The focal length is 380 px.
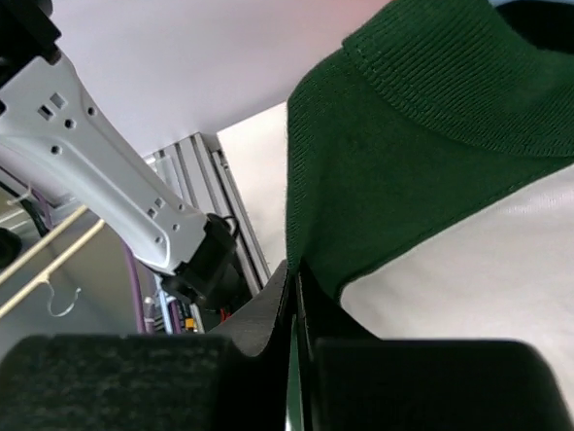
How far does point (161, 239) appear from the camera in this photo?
330 mm

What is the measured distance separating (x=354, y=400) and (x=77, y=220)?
0.692 m

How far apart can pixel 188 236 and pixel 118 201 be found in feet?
0.257

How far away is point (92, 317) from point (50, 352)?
1.832 feet

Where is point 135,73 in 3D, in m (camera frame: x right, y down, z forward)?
(-0.221, -0.207, 0.561)

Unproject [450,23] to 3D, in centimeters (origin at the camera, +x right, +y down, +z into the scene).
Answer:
(4.4, -5.1, 10.1)

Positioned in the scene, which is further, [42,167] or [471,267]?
[471,267]

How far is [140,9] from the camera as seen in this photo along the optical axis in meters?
0.498

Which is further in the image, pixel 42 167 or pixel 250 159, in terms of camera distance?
pixel 250 159

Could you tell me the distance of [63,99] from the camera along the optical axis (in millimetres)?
239

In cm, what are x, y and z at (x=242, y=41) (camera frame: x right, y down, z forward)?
(-6.7, -26.3, 57.9)

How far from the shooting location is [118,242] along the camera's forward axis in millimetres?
584

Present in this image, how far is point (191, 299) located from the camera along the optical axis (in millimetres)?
398

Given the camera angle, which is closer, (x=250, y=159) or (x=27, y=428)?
(x=27, y=428)

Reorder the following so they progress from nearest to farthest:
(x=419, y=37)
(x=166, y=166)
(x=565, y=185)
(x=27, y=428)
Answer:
(x=27, y=428), (x=419, y=37), (x=565, y=185), (x=166, y=166)

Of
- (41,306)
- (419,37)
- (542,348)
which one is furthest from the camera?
(41,306)

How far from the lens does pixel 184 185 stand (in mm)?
619

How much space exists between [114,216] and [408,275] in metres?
0.266

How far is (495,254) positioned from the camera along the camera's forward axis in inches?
13.77

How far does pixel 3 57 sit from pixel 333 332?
0.778ft

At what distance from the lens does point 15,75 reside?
21.5 centimetres

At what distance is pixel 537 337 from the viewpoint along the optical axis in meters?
0.353

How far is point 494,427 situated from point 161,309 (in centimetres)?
51.9
